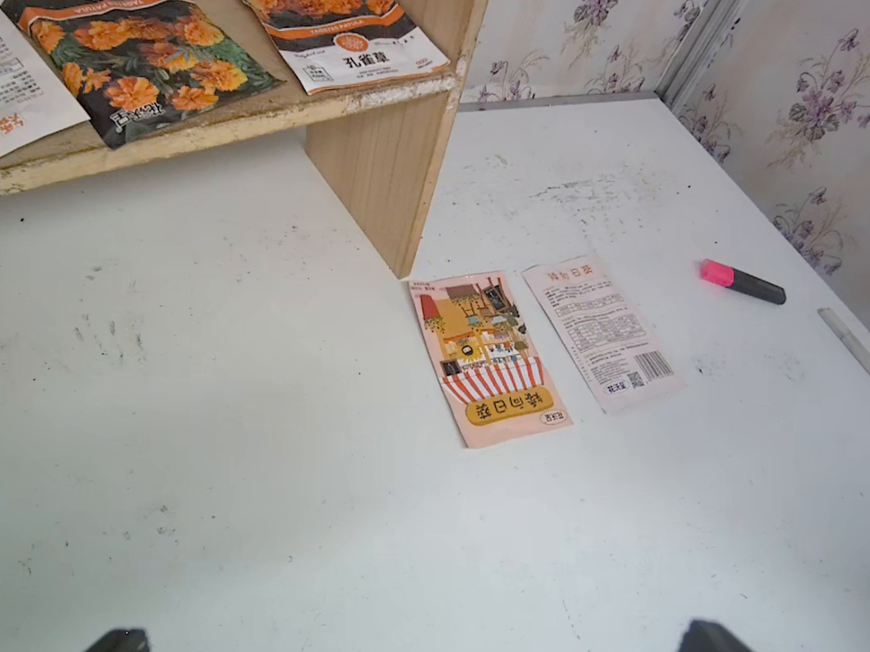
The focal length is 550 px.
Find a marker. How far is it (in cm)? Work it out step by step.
Position in the image: (740, 283)
Edge pixels: (699, 267), (786, 298)
Size in the image = sqrt((786 - 699)**2 + (298 - 267)**2) = 92 px
Real size ~ 11.0 cm
Depth = focal length * real size / size in the image = 550 * 11.0 / 92 = 65.8 cm
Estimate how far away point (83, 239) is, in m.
0.507
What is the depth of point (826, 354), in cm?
64.1
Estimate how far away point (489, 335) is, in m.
0.547
